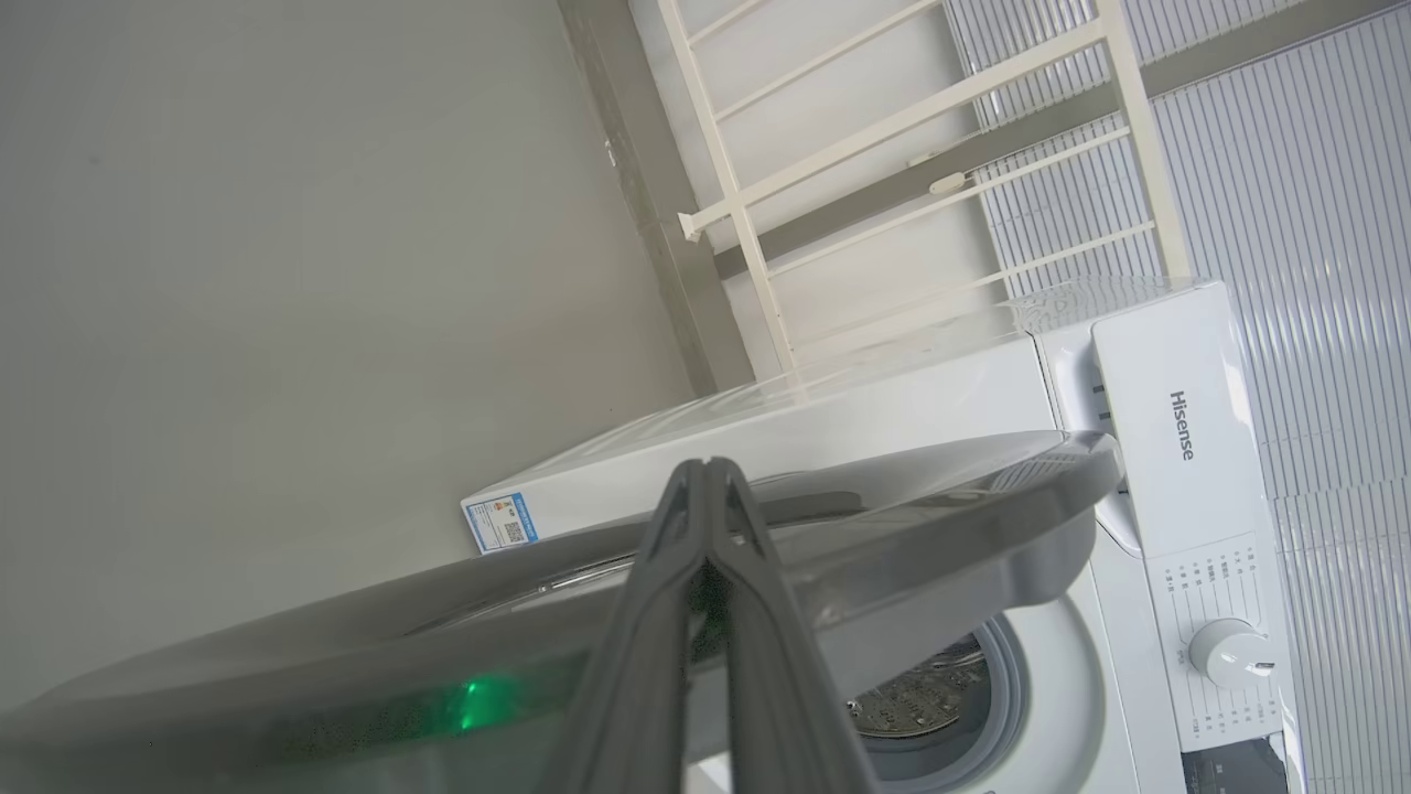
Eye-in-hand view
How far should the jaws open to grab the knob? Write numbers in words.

Five centimetres.

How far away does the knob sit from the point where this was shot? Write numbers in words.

Thirty-five centimetres.

